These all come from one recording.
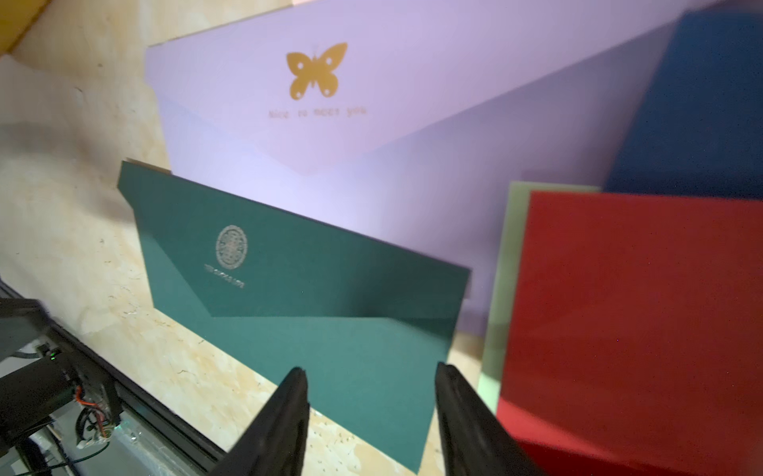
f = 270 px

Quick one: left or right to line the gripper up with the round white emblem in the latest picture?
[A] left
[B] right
A
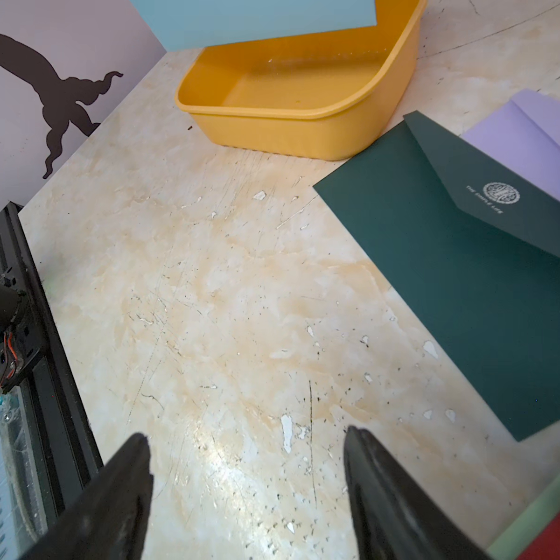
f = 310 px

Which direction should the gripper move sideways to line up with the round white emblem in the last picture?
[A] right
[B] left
A
